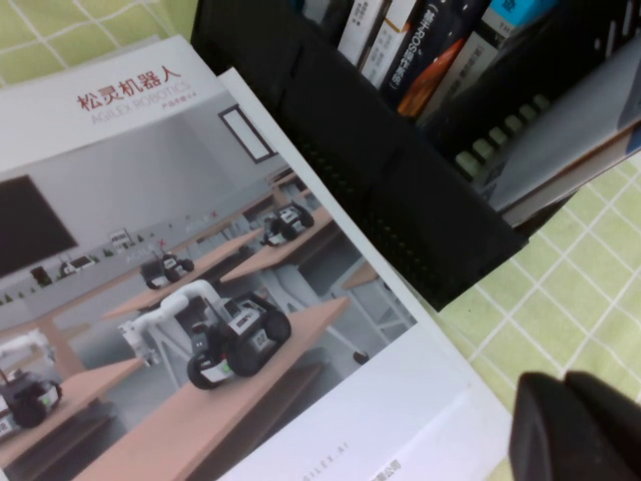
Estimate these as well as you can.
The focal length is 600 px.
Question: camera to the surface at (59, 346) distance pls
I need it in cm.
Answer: The z-distance from the camera to the surface at (59, 346) is 28.5 centimeters.

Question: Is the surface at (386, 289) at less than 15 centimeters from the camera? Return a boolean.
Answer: false

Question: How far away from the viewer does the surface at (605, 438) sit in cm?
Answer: Along the camera's viewing axis, the surface at (605, 438) is 8.8 centimeters out.

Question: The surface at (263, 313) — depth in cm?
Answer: The estimated depth of the surface at (263, 313) from the camera is 32.6 centimeters.

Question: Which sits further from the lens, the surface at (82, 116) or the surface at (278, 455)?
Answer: Of the surface at (278, 455) and the surface at (82, 116), the more distant from the viewpoint is the surface at (82, 116).

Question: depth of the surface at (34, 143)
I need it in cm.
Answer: The range from the camera to the surface at (34, 143) is 33.4 centimeters.

